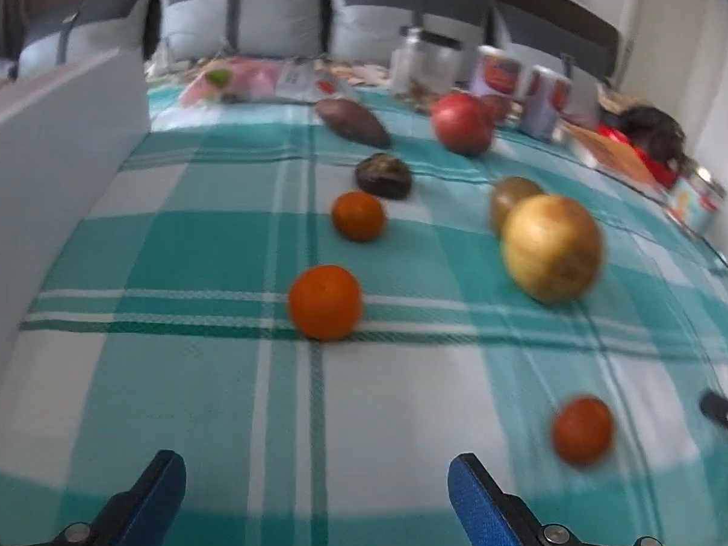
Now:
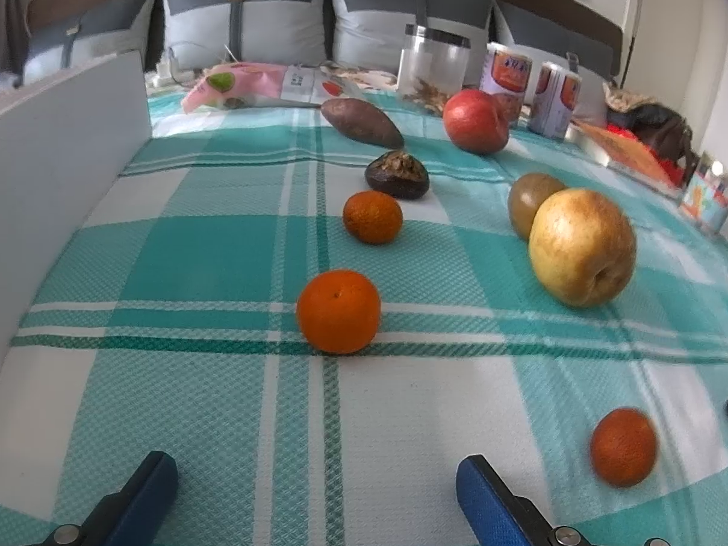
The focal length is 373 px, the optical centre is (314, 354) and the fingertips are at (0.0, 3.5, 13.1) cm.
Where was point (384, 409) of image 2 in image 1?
[364, 391]
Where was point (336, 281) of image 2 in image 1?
[323, 275]
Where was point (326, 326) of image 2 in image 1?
[313, 316]
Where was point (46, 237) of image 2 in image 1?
[52, 228]
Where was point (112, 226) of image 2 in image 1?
[115, 219]
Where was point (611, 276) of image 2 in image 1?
[577, 276]
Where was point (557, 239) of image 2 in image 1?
[528, 240]
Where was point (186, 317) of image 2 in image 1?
[187, 305]
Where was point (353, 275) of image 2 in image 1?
[339, 269]
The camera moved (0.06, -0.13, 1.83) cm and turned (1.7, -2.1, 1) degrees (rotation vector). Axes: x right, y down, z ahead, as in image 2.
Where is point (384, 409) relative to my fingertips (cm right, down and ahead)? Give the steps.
Match in image 1: (364, 391)
Lens distortion: small
Corrected for the turn = (364, 391) rotated by (-1.7, 2.1, -1) degrees = (379, 401)
Parallax in y = 401 - 409 = -8 px, too small to triangulate
Depth ≈ 13.3 cm
Right of the camera = (x - centre x) × depth / focal length = (384 - 314) × 13.3 / 373 = 2.5 cm
Down from the camera = (y - centre y) × depth / focal length = (409 - 354) × 13.3 / 373 = 2.0 cm
From the fingertips = (right, down, depth) - fingertips = (2.5, 2.0, 13.3) - (0.0, 3.5, 13.1) = (2.5, -1.5, 0.2) cm
Between the fingers? maybe
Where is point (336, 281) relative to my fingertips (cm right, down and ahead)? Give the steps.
Match in image 1: (323, 275)
Lens distortion: small
Corrected for the turn = (323, 275) rotated by (-1.7, 2.1, -1) degrees = (335, 286)
Parallax in y = 286 - 281 = 5 px, too small to triangulate
Depth ≈ 13.6 cm
Right of the camera = (x - centre x) × depth / focal length = (336 - 314) × 13.6 / 373 = 0.8 cm
Down from the camera = (y - centre y) × depth / focal length = (281 - 354) × 13.6 / 373 = -2.7 cm
From the fingertips = (right, down, depth) - fingertips = (0.8, -2.7, 13.6) - (0.0, 3.5, 13.1) = (0.8, -6.2, 0.5) cm
Between the fingers? no
